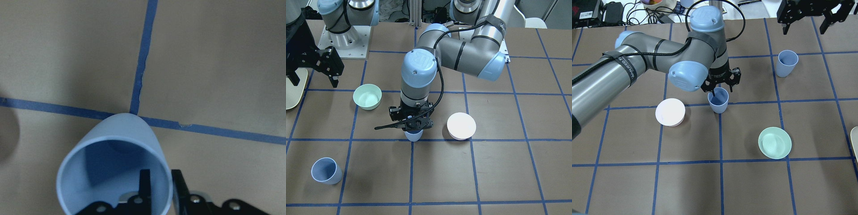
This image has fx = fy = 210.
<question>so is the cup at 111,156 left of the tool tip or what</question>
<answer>yep</answer>
